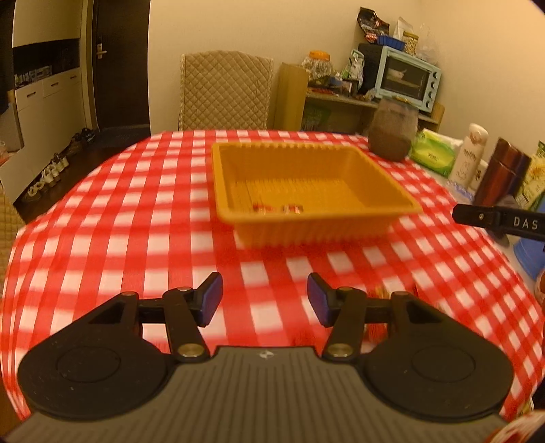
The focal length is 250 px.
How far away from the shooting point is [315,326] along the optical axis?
9.04 inches

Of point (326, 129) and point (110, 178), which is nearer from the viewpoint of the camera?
point (110, 178)

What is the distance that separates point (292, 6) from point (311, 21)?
0.14 m

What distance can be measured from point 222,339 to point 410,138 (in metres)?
0.63

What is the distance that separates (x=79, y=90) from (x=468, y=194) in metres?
3.28

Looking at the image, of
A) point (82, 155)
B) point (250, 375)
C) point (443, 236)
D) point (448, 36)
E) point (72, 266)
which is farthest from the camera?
point (82, 155)

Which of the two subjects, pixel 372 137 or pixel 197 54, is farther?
pixel 197 54

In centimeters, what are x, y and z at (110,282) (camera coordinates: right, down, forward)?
(-17.1, 7.4, 23.6)

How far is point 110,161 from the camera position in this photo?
44.9cm

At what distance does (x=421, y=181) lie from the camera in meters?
0.53

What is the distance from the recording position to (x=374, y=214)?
0.926ft

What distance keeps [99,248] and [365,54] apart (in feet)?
4.80

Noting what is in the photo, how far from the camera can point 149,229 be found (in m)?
0.31

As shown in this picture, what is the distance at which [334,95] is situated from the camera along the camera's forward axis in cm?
103.1

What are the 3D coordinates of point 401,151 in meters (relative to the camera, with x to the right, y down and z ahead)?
(0.348, -0.163, 0.574)

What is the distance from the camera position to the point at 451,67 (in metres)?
0.96

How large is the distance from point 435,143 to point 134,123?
119.00 inches

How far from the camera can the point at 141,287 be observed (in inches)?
9.47

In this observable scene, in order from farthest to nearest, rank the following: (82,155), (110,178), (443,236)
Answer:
1. (82,155)
2. (110,178)
3. (443,236)

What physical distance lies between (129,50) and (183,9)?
175.3 cm

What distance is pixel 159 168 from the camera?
438mm

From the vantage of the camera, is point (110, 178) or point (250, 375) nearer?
point (250, 375)

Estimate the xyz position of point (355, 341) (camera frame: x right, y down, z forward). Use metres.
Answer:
(0.025, 0.036, 0.063)
